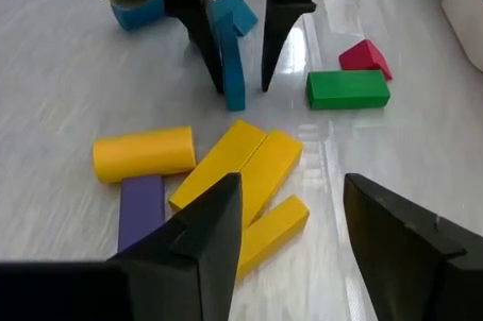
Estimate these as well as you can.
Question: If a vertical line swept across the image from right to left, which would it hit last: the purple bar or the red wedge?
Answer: The purple bar.

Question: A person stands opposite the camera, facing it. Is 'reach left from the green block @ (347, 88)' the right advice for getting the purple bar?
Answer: No.

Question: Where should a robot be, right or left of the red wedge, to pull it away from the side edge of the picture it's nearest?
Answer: Left.

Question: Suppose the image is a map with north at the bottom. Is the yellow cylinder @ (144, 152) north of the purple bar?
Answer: No.

